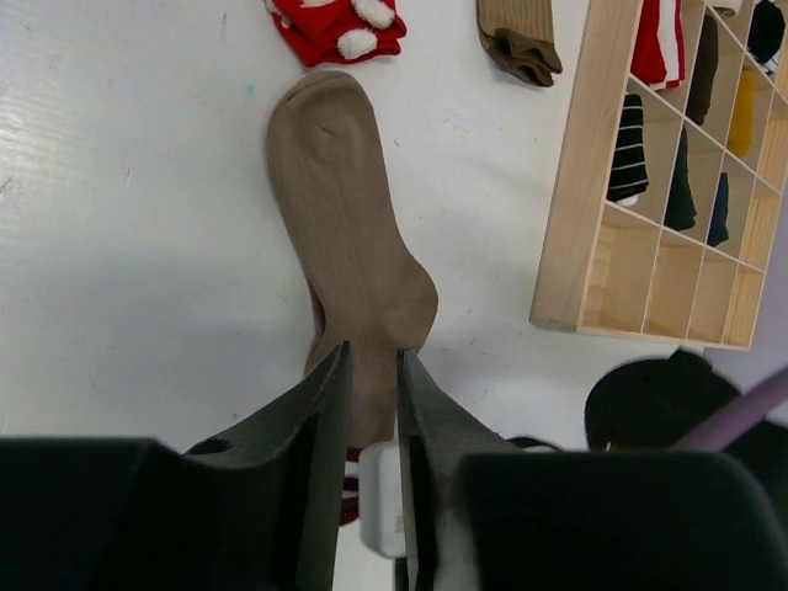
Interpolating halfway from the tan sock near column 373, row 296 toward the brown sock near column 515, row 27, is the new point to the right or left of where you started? right
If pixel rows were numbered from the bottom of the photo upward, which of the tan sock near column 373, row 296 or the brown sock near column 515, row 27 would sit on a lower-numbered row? the tan sock
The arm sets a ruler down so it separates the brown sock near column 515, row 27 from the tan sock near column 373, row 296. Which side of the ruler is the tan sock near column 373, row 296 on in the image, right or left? left
